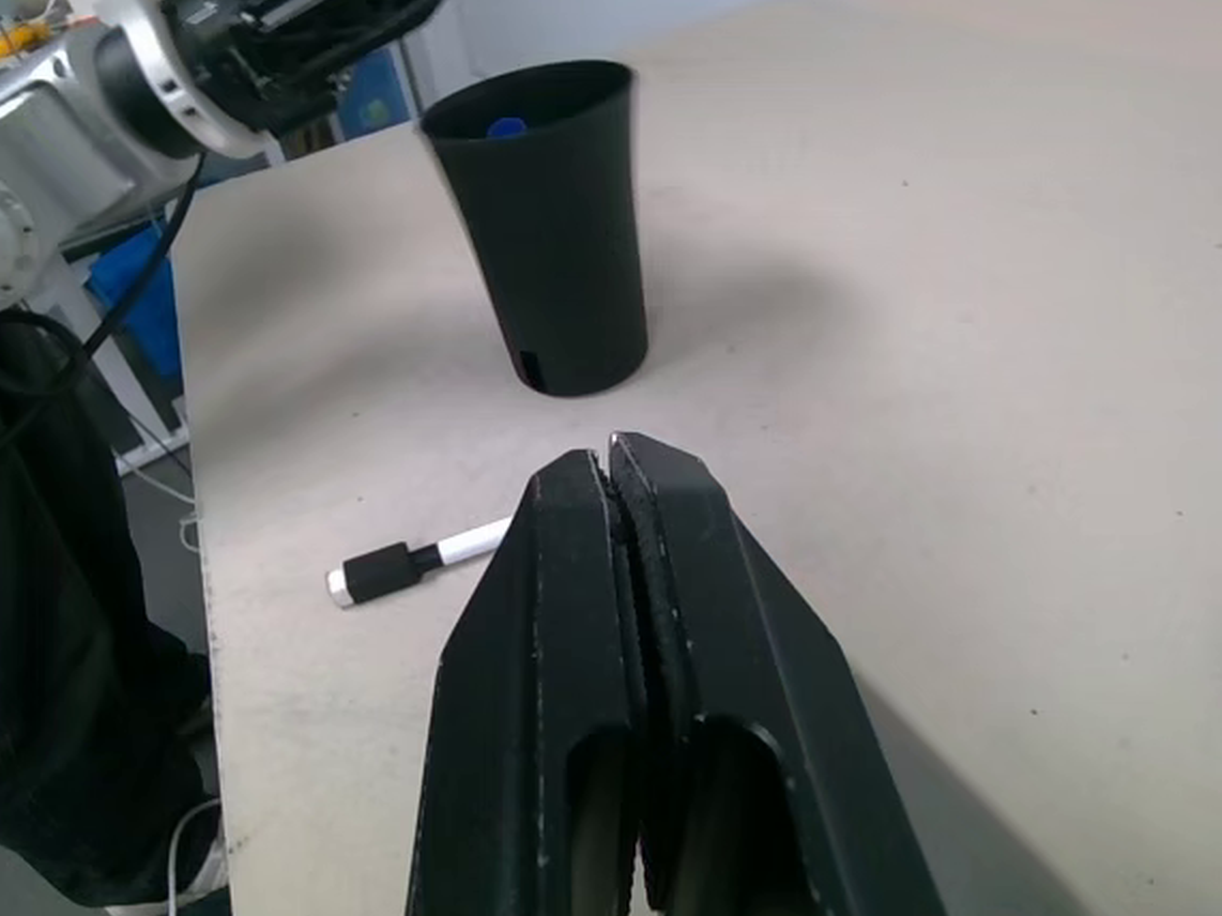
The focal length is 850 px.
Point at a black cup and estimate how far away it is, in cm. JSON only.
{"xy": [583, 339], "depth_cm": 33.2}
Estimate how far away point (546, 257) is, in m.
0.31
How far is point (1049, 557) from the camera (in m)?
0.24
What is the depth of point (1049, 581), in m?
0.23
